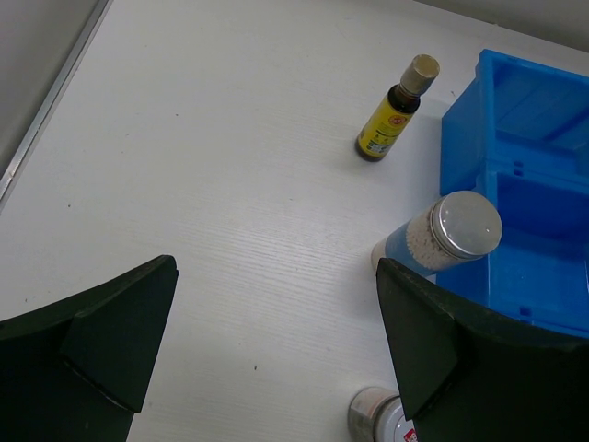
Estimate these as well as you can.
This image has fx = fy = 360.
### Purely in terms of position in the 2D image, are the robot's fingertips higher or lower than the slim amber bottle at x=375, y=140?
lower

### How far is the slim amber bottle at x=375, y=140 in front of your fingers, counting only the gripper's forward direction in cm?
27.1

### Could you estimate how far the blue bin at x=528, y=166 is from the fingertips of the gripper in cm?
34.4

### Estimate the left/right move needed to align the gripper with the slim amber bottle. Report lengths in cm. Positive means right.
10.8

